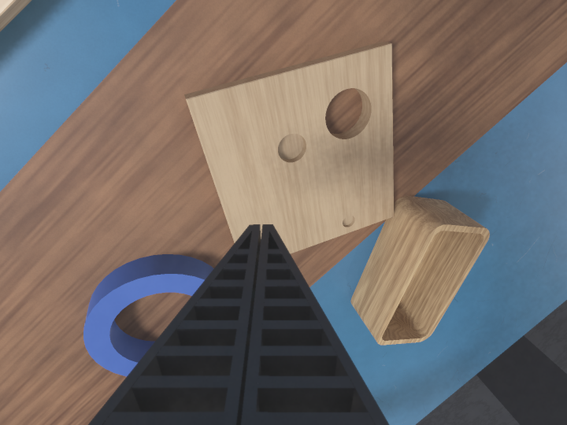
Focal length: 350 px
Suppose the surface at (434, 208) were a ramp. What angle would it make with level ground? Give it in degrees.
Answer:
90°
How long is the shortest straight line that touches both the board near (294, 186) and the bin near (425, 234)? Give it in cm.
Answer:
0.5 cm
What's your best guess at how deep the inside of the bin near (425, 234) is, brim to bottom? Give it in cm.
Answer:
4.5 cm
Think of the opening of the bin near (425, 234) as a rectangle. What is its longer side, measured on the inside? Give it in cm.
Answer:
12.1 cm
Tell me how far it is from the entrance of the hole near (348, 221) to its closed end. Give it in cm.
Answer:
0.3 cm
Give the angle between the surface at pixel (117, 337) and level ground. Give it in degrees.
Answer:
90°
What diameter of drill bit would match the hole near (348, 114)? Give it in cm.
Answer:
3.5 cm
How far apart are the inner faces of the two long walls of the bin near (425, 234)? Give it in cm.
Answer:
5.6 cm
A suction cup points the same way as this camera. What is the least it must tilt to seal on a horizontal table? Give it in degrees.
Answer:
35°
